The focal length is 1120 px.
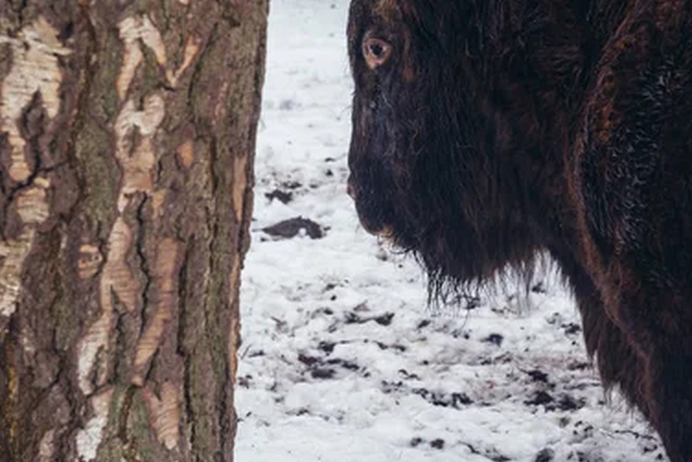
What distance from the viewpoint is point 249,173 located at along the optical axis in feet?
6.28

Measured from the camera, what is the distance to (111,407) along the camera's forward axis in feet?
5.99

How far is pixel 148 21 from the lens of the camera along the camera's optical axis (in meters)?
1.66

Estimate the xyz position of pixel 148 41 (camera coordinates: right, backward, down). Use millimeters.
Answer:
(-292, -1668, -281)

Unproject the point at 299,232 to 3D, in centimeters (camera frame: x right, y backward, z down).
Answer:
(-24, -578, 1)

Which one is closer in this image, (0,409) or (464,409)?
(0,409)

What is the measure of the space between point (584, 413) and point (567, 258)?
1091mm

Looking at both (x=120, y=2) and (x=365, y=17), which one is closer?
(x=120, y=2)

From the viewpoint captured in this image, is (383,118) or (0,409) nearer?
(0,409)

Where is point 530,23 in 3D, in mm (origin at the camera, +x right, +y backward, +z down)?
(453, -2713, -510)

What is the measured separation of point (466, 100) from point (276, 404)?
1.54 metres

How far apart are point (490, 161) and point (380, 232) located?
55 centimetres

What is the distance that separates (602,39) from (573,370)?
6.69 feet

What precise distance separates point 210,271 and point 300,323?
9.40 ft

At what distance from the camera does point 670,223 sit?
2.27 m

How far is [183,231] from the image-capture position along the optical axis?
181 centimetres

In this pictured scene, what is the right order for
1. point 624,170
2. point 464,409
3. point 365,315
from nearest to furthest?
point 624,170
point 464,409
point 365,315

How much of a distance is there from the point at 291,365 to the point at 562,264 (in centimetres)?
155

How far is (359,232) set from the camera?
5795 mm

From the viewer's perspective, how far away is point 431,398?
4.08m

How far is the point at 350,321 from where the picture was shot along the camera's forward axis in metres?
4.77

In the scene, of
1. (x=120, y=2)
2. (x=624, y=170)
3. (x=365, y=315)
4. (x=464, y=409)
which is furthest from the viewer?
(x=365, y=315)

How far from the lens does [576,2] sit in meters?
2.61
